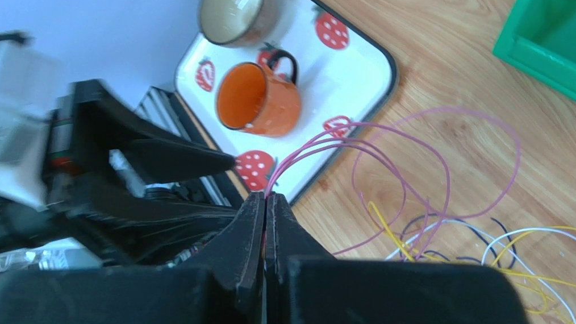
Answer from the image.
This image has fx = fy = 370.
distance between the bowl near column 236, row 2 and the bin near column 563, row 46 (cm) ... 43
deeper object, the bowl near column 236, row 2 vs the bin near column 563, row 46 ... bowl
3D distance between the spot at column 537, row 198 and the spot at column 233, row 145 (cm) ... 39
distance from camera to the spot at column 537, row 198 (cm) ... 36
